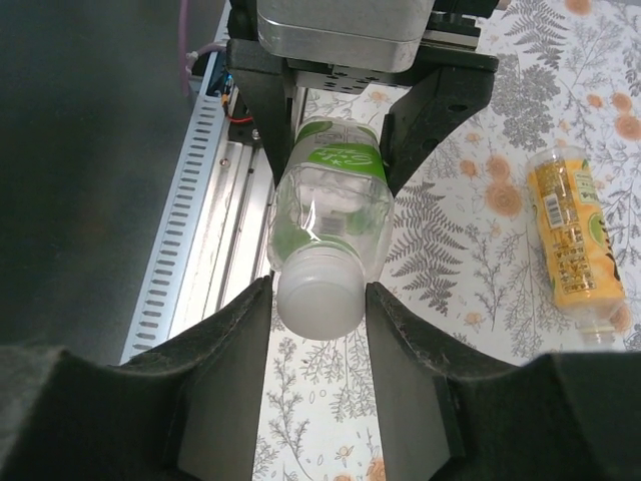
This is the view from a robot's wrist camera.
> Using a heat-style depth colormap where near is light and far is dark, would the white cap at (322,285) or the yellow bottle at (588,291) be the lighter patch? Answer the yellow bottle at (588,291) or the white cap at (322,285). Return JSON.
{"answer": "the white cap"}
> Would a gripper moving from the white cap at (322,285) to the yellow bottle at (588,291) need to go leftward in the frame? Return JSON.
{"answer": "no"}
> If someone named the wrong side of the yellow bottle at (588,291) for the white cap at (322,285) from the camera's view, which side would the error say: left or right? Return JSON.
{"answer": "right"}
